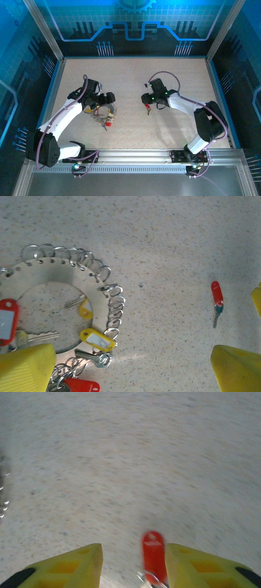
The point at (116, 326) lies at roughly 0.223 meters from the camera.
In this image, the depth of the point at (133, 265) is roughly 0.227 meters.
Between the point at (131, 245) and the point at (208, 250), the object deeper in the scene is the point at (208, 250).
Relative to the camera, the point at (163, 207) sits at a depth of 0.240 meters.
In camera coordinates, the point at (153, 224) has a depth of 0.235 meters.
